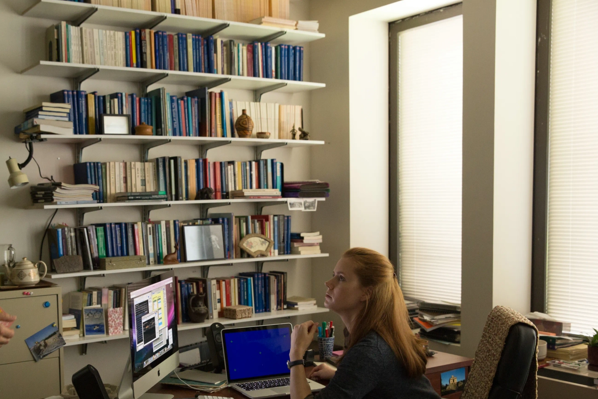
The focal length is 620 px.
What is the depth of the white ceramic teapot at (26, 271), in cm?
327.7
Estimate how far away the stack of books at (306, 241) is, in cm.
446.5
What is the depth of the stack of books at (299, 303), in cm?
443.8
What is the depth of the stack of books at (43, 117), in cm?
339.3
